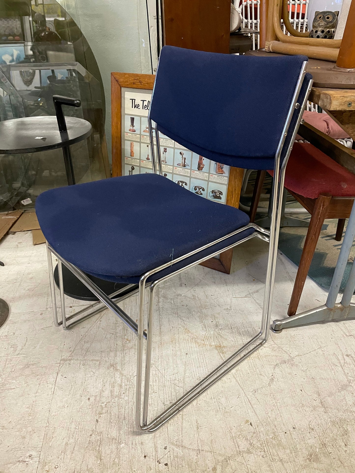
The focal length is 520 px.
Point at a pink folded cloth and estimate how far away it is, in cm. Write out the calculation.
Position in the image: (324, 125)
Edges: (303, 116), (349, 136)
Apparent size = √((349 - 303)² + (136 - 116)²) = 50 px
Physical size ≈ 20.9 cm
Distance = focal length · physical size / apparent size = 520 · 20.9 / 50 = 217.4 cm
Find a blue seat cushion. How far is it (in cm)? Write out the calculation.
Position in the image: (132, 224)
Edges: (39, 224), (251, 228)
Apparent size = √((251 - 39)² + (228 - 224)²) = 212 px
Physical size ≈ 50.3 cm
Distance = focal length · physical size / apparent size = 520 · 50.3 / 212 = 123.4 cm
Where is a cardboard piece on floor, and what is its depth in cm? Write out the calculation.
Position in the image: (26, 222)
Edges: (11, 230), (36, 218)
Apparent size = √((36 - 11)² + (230 - 218)²) = 28 px
Physical size ≈ 11.7 cm
Distance = focal length · physical size / apparent size = 520 · 11.7 / 28 = 217.3 cm
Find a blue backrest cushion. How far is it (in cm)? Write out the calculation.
Position in the image: (225, 100)
Edges: (153, 92), (289, 105)
Apparent size = √((289 - 153)² + (105 - 92)²) = 137 px
Physical size ≈ 34.1 cm
Distance = focal length · physical size / apparent size = 520 · 34.1 / 137 = 129.4 cm
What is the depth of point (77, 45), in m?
2.19
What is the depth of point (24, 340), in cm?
148.4
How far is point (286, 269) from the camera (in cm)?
181.3
